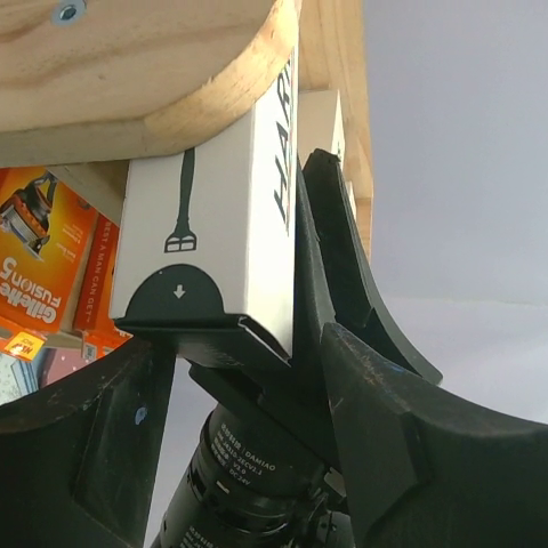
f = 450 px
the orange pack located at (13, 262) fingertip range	25 centimetres
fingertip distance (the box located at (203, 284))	6 centimetres
